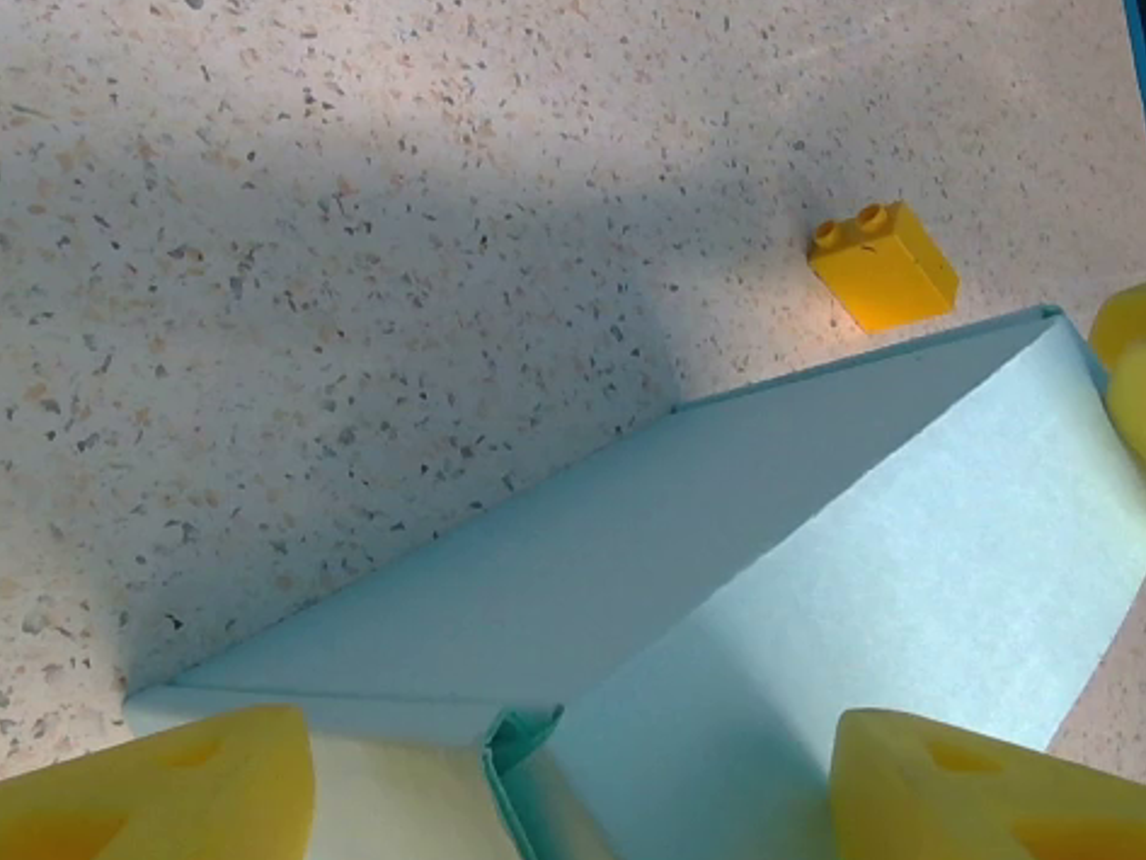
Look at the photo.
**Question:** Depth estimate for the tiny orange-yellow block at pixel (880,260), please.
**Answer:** around 11.7 inches

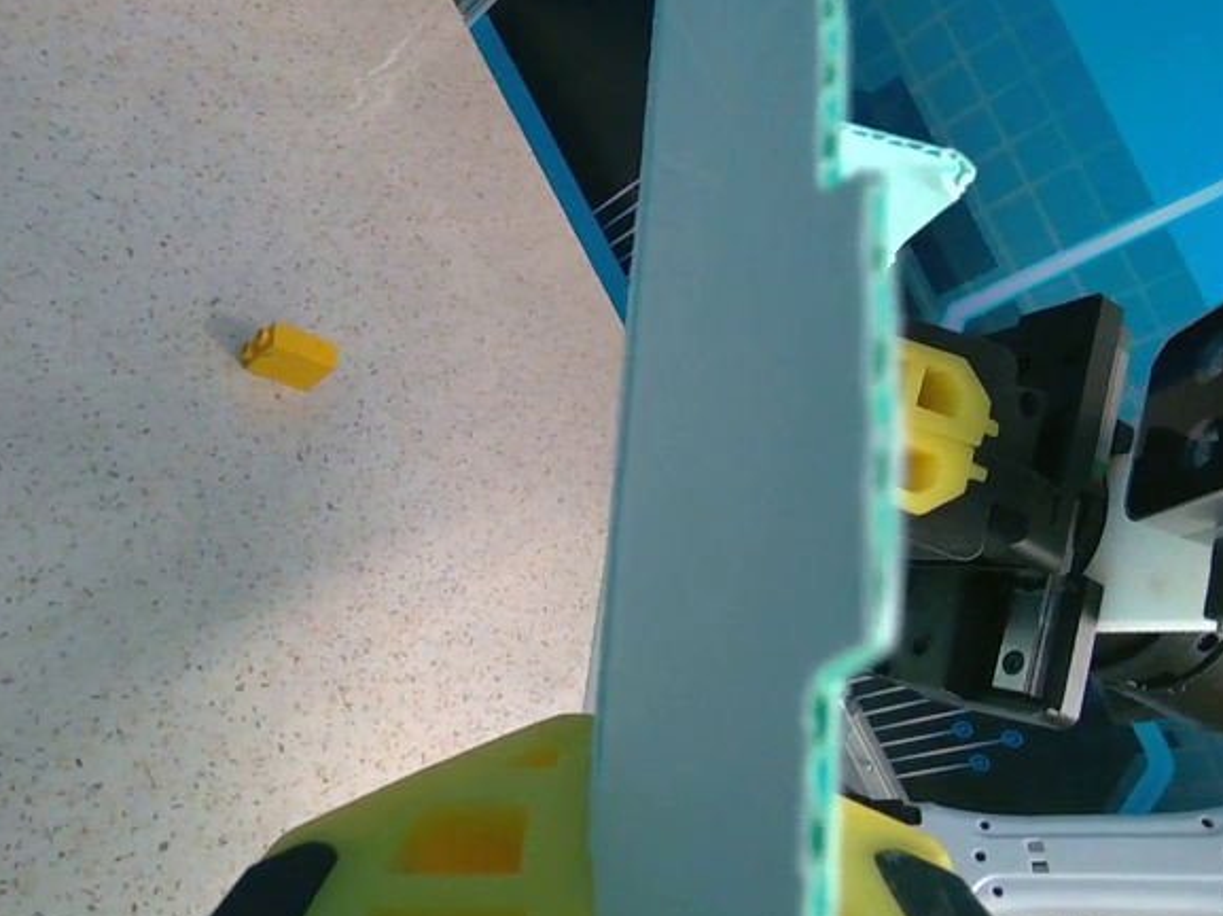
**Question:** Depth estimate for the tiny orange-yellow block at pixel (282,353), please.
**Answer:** around 17.3 inches

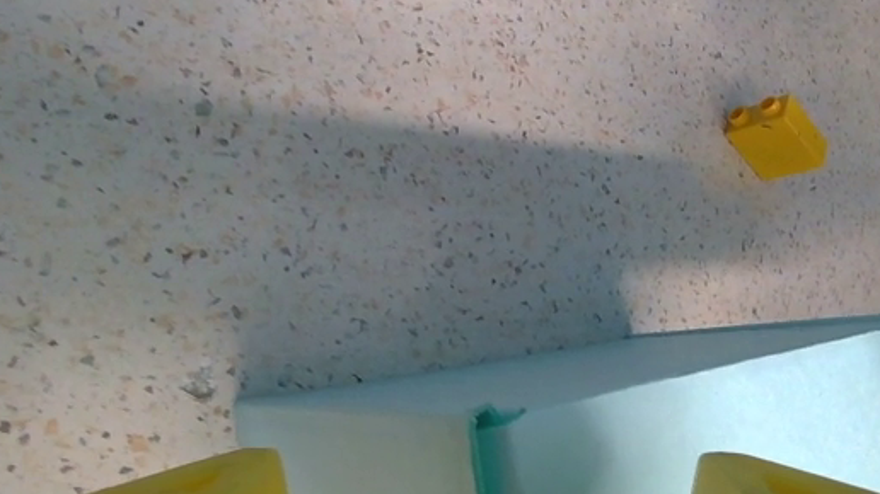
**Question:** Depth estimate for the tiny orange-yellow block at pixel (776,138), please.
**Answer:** around 12.3 inches

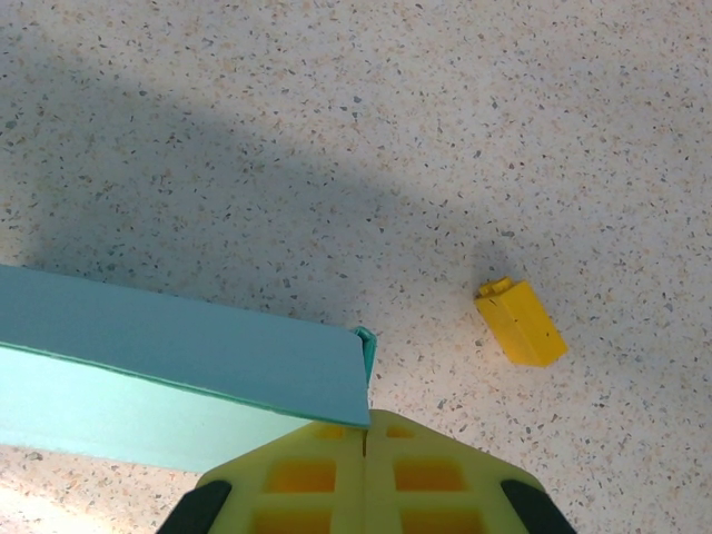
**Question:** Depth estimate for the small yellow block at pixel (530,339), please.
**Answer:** around 7.7 inches

